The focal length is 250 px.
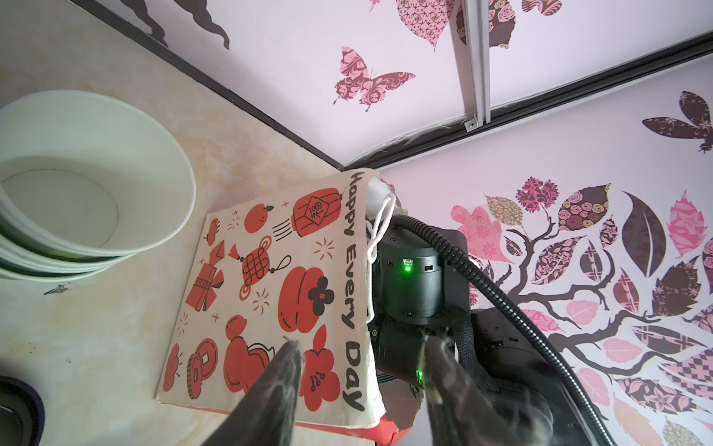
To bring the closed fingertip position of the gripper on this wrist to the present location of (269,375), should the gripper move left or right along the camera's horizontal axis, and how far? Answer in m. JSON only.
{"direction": "left", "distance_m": 0.026}

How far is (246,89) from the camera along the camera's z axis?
0.487 metres

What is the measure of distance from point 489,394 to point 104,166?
0.306 metres

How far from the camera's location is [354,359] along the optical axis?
0.160 meters

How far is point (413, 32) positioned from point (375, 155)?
39.5 centimetres

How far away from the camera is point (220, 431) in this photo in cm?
5.6

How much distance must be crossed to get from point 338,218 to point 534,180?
61.3cm

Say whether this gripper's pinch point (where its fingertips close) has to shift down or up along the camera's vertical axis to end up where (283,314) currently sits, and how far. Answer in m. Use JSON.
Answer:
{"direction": "down", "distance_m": 0.029}

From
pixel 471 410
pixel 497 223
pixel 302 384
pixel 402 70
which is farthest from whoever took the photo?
pixel 497 223

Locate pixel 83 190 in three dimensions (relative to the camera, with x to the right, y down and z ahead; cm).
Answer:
(-21.0, -1.5, 18.9)

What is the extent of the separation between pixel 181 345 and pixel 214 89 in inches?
14.99

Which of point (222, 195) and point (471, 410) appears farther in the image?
point (222, 195)

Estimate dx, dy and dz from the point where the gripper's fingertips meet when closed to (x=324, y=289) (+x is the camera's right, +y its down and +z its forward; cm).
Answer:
(-2.8, 0.6, 10.1)

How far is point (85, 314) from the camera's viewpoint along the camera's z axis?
23.5 cm

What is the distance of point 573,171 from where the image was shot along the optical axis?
0.589 meters

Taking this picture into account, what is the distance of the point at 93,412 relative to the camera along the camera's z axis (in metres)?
0.227

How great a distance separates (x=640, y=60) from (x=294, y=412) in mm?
869

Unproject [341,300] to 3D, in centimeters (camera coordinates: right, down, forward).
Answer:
(-1.4, 6.0, 18.2)

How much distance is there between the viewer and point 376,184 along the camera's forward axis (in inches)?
8.15

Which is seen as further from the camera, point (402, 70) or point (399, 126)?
point (399, 126)

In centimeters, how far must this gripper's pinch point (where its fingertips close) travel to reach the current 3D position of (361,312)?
7.6

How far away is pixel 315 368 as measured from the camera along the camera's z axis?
173 mm

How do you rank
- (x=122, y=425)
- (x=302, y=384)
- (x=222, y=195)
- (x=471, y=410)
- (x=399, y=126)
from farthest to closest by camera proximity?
1. (x=399, y=126)
2. (x=222, y=195)
3. (x=122, y=425)
4. (x=302, y=384)
5. (x=471, y=410)

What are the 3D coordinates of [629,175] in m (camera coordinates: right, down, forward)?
(0.586, -0.074, 0.542)

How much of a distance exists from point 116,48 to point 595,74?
2.935 ft

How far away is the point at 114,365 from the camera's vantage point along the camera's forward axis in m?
0.245
